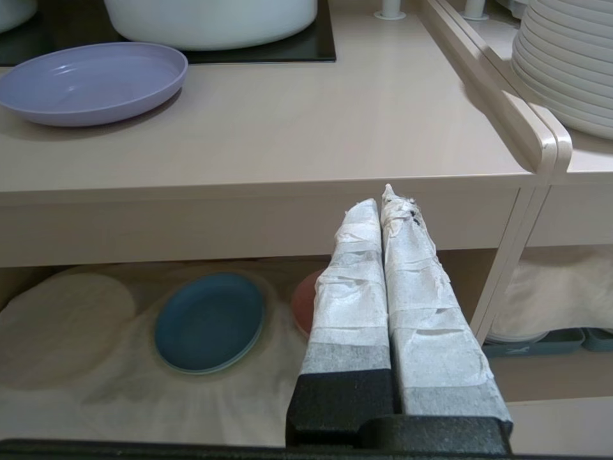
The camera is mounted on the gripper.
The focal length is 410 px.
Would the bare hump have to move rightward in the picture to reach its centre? Yes.
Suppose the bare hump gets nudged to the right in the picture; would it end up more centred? Yes.
